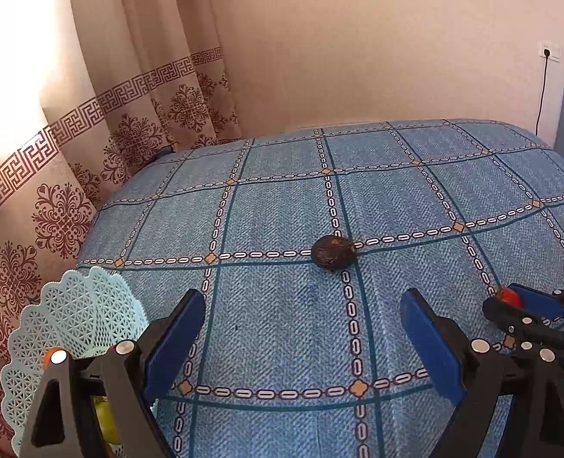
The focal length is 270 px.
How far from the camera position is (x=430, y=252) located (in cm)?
21.3

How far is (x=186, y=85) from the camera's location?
59.1 centimetres

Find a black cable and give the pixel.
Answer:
(543, 98)

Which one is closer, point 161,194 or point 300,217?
point 300,217

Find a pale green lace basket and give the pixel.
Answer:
(75, 326)

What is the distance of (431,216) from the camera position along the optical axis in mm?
240

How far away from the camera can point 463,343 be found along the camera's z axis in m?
0.066

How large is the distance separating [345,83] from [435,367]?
103.0 cm

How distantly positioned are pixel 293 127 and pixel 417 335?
1.048m

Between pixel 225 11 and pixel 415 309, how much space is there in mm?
1075

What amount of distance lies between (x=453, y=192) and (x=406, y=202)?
63mm

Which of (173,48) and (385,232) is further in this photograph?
(173,48)

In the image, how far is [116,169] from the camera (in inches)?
16.64

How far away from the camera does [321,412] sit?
0.141 m

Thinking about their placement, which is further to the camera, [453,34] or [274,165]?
[453,34]

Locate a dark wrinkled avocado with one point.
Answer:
(332, 253)

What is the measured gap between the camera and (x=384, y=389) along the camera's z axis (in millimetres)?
143

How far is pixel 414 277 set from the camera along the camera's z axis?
200mm

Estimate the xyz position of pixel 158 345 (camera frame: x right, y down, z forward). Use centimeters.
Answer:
(-4.2, 3.9, 7.6)

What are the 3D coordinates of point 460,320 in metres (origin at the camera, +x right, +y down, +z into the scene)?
(0.134, 0.072, 0.159)
